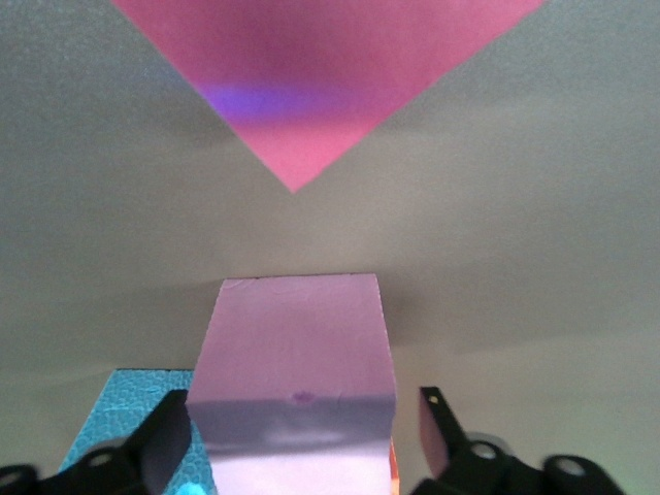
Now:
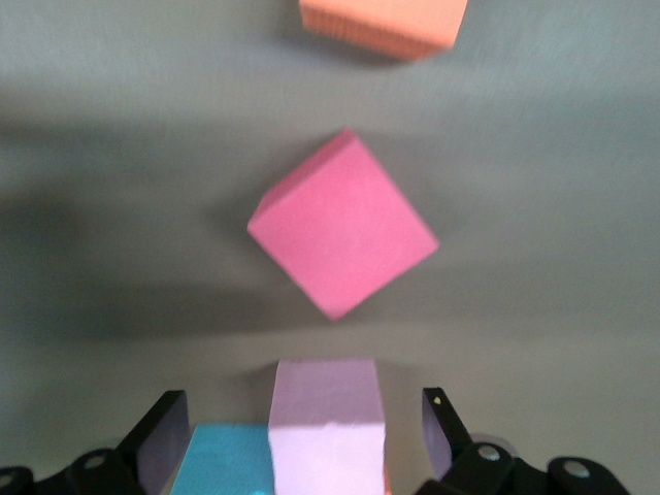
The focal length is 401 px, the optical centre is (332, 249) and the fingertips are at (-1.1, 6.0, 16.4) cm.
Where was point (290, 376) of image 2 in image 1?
[239, 301]
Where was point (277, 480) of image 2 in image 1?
[215, 472]
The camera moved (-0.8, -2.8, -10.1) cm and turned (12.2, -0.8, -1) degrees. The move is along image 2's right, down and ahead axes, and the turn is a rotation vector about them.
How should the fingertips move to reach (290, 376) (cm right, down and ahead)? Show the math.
In image 1: (239, 301)
Lens distortion: small
Corrected for the turn = (239, 301) rotated by (-12.2, 0.8, 1) degrees = (239, 390)
Shift in x = 239 - 290 = -51 px
Pixels from centre = 239 - 332 = -93 px
Depth = (focal length * move right - pixels from centre * move ahead) / shift = (401 * (-0.8) - (-93) * (-10.1)) / (-51) = (-320.8 - 939.3) / (-51) = -1260.1 / (-51) = 24.7 cm
Right of the camera = (x - centre x) * depth / focal length = (290 - 332) * 24.7 / 401 = -2.6 cm
Down from the camera = (y - centre y) * depth / focal length = (376 - 249) * 24.7 / 401 = 7.8 cm
Offset = (right, down, depth) - fingertips = (-2.6, 7.8, 24.7) - (-1.1, 6.0, 16.4) = (-1.5, 1.8, 8.3) cm
Would closing now pinch that exact spot? no
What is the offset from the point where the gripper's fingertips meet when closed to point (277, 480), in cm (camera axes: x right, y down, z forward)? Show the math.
In image 1: (215, 472)
Lens distortion: small
Corrected for the turn = (215, 472) rotated by (-12.2, 0.8, 1) degrees = (197, 597)
Shift in y = 597 - 480 = 117 px
Pixels from centre = 597 - 249 = 348 px
Depth = (focal length * move down - pixels from centre * move ahead) / shift = (401 * (-2.8) - 348 * (-10.1)) / 117 = (-1122.8 - (-3514.8)) / 117 = 2392 / 117 = 20.4 cm
Right of the camera = (x - centre x) * depth / focal length = (277 - 332) * 20.4 / 401 = -2.8 cm
Down from the camera = (y - centre y) * depth / focal length = (480 - 249) * 20.4 / 401 = 11.8 cm
Offset = (right, down, depth) - fingertips = (-2.8, 11.8, 20.4) - (-1.1, 6.0, 16.4) = (-1.7, 5.8, 4.0) cm
Would closing now pinch that exact spot? no
